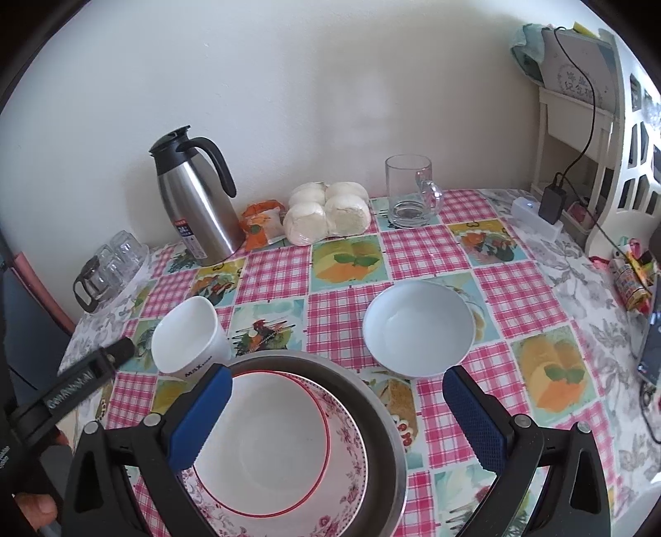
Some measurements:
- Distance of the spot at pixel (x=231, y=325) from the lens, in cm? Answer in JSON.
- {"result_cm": 36.1}
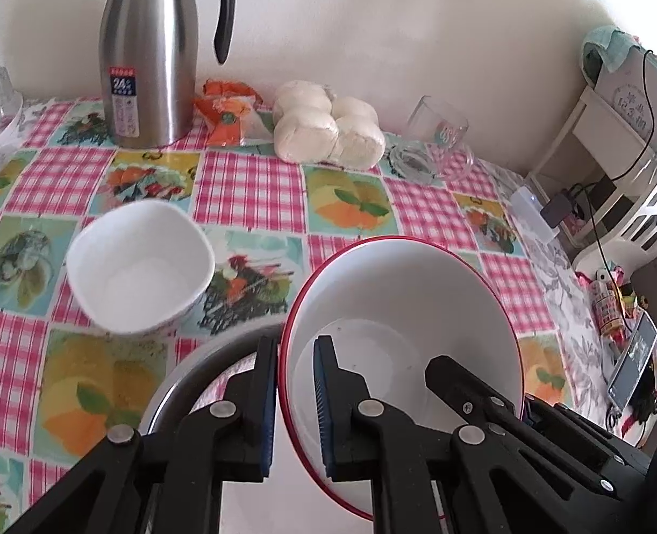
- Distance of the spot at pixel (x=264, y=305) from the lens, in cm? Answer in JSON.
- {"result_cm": 29.8}
